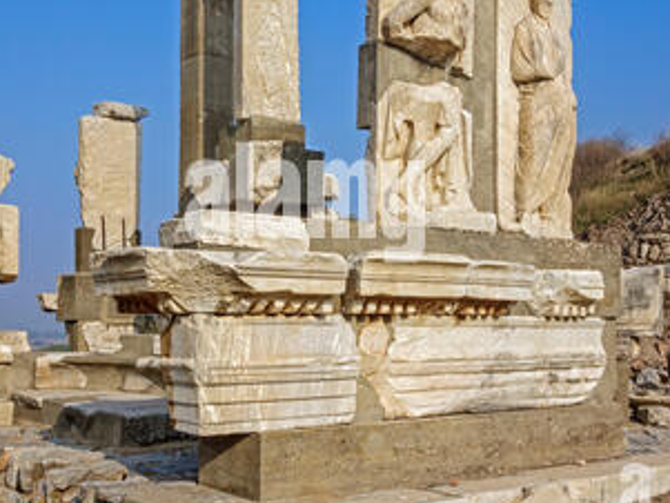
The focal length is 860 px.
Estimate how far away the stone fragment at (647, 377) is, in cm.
752.0
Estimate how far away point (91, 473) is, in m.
4.066
